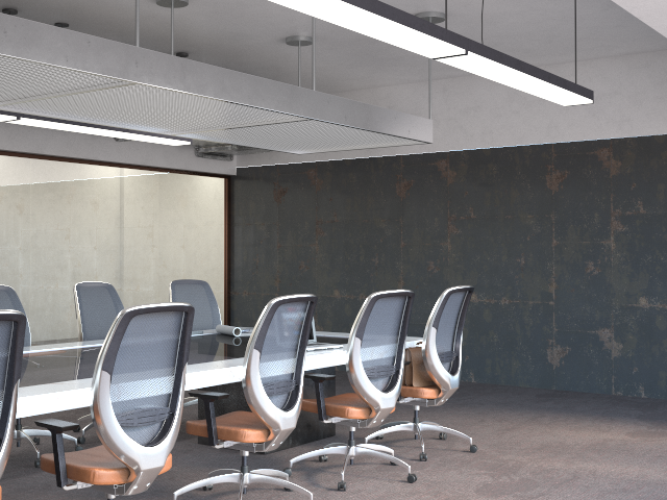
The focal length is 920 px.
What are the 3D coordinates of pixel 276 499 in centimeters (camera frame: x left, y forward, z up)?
(32, 518, -140)

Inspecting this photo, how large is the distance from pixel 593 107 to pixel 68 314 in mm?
5915

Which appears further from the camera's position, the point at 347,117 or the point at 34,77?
the point at 347,117

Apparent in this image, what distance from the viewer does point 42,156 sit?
9621 mm

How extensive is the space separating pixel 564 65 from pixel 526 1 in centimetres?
248

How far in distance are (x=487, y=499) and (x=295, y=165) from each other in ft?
22.6

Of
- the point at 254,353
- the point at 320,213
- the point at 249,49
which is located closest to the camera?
the point at 254,353

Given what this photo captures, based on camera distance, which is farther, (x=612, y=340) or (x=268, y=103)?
(x=612, y=340)

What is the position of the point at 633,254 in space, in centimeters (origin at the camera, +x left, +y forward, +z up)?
(-292, 918, -4)

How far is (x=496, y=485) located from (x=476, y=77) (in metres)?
5.67

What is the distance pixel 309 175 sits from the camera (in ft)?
37.4

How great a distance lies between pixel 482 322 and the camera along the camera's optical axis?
33.1 feet

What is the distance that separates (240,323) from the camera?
1202 centimetres

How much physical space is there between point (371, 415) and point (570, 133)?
197 inches

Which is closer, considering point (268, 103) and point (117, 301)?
point (268, 103)

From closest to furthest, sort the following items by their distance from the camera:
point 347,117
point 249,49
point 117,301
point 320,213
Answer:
point 347,117, point 117,301, point 249,49, point 320,213

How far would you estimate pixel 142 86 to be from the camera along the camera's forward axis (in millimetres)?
5138

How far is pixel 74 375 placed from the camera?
4717mm

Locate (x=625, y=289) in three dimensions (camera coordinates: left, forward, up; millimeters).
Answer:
(-2866, 9221, -382)

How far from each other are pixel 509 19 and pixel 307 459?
13.2 ft

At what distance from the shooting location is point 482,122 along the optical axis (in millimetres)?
10099

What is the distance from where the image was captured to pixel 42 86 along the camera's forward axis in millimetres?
5112

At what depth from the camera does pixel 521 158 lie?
9.83 metres
